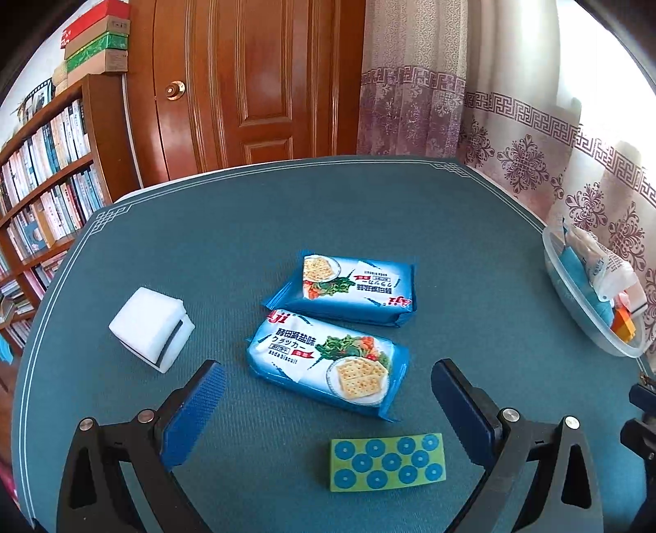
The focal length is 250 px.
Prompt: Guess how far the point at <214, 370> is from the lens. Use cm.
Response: 9.9 cm

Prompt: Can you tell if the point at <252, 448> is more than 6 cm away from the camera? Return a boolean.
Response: true

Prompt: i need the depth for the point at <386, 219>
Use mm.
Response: 275 mm

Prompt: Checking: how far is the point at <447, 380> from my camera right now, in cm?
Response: 9.4 cm

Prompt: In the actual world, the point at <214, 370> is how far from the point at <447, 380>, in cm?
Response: 10.0 cm

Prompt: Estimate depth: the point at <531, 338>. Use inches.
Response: 6.6 in

